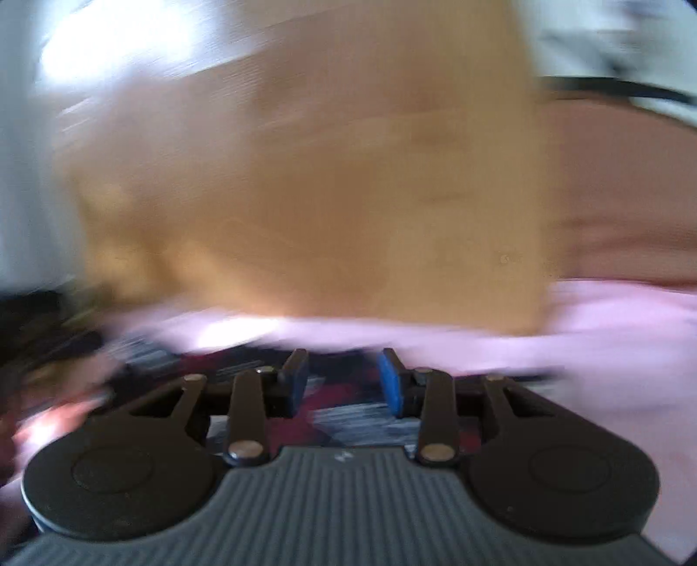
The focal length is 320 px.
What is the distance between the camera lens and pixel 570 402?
18.2cm

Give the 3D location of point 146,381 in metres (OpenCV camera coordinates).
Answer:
(-0.204, 0.104, 0.273)

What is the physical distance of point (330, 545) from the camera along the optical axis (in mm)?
34

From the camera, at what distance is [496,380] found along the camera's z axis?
8.5 cm

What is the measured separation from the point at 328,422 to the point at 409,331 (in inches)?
4.85

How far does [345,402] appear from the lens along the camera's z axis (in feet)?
0.78

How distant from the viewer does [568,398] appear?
185 mm

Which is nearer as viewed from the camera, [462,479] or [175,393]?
[462,479]

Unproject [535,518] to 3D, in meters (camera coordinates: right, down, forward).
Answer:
(0.030, 0.038, 0.033)

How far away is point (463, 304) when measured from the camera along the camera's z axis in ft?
0.87

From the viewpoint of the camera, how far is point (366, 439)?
8.09 inches

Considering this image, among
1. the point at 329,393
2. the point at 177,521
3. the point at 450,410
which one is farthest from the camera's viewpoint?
the point at 329,393

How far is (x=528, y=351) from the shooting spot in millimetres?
244

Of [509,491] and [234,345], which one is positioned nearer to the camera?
[509,491]

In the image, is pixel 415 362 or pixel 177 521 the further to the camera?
pixel 415 362

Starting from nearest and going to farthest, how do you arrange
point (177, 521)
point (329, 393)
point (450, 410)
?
point (177, 521) → point (450, 410) → point (329, 393)

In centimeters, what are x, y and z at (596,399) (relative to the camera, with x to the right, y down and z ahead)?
(19.8, 9.3, 17.6)

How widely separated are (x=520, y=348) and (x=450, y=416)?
22.7cm

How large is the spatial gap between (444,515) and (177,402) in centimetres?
7.3

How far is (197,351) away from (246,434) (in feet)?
0.97

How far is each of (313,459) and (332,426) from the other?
0.596 ft

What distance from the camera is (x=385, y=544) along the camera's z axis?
33 mm

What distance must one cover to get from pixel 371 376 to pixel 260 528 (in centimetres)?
23.0
